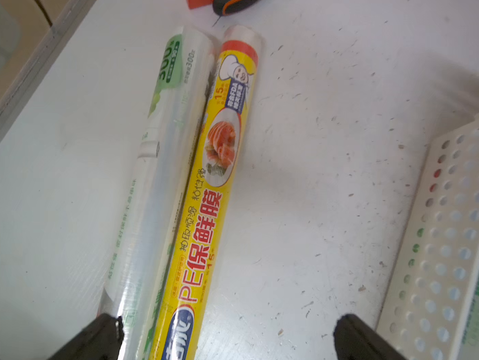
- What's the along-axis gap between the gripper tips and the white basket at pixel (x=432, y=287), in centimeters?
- Around 7.3 cm to go.
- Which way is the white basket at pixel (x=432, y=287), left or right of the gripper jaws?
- Looks like right.
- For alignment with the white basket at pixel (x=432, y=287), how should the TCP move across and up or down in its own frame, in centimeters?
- Go 16.8 cm right and 5.9 cm down.
